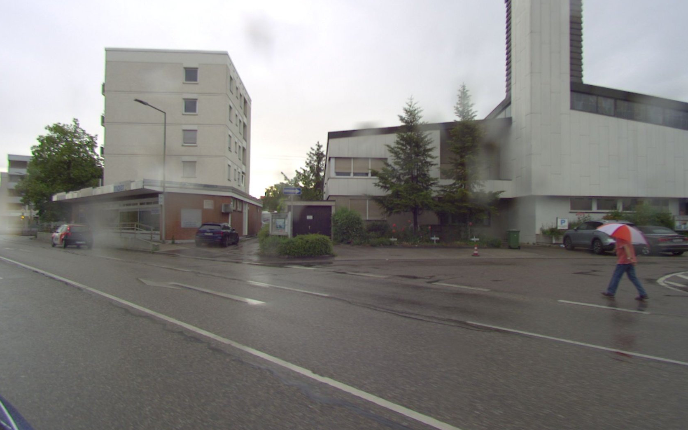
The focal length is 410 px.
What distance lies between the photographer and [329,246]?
18201mm

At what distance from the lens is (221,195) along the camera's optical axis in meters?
29.3

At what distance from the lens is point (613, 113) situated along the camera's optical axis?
26.6m

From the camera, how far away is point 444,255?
62.4 feet

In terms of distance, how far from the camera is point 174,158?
3627 cm

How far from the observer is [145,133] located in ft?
119

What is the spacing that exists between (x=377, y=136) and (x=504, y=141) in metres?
9.24

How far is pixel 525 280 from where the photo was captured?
36.7 ft

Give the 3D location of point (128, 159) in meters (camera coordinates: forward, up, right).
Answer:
(35.94, 4.81, -19.16)

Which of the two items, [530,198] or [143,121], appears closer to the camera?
[530,198]

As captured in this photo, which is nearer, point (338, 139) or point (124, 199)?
point (338, 139)

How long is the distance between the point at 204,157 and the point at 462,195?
23572mm

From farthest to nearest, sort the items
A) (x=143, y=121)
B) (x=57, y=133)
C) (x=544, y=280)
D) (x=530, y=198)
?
(x=57, y=133) > (x=143, y=121) > (x=530, y=198) > (x=544, y=280)

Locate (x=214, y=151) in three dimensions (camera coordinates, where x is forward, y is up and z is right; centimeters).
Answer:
(3654, 553, -1163)

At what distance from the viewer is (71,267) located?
13285 millimetres

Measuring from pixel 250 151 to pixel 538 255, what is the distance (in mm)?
38648

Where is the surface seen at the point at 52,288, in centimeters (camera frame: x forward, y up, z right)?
(853, -151, -615)

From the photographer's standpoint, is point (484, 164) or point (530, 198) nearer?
point (484, 164)

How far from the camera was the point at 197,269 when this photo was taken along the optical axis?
13.2 meters

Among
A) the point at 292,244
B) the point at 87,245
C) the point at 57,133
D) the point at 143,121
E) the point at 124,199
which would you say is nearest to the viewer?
the point at 292,244

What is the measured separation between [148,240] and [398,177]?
17.3 metres

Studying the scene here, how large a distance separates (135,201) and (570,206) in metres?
29.6

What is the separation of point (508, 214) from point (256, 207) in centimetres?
2569
